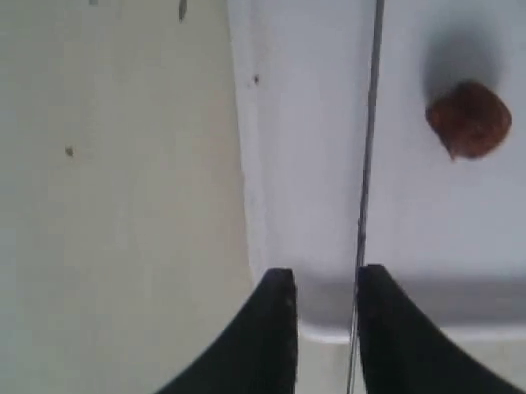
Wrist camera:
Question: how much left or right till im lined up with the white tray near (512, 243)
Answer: right by 0.070 m

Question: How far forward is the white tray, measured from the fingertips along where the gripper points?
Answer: about 0.059 m

